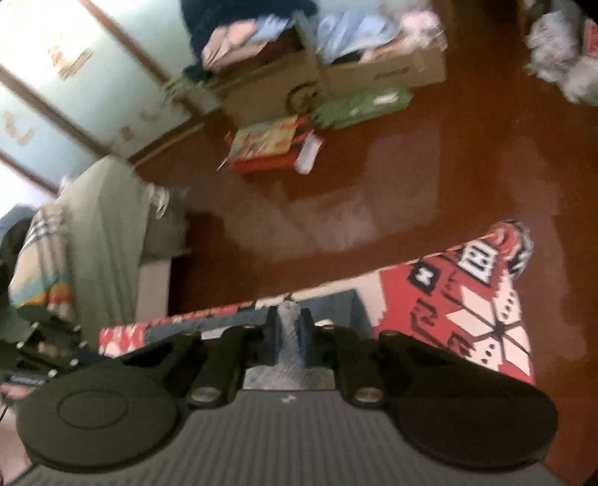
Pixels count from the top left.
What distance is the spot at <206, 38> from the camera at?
0.777 meters
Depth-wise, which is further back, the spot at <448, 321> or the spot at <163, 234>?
the spot at <163, 234>
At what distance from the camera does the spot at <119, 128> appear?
1.313 meters
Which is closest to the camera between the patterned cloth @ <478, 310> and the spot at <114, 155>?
the patterned cloth @ <478, 310>
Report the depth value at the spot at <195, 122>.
1.386 meters
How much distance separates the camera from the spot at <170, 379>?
0.061 meters
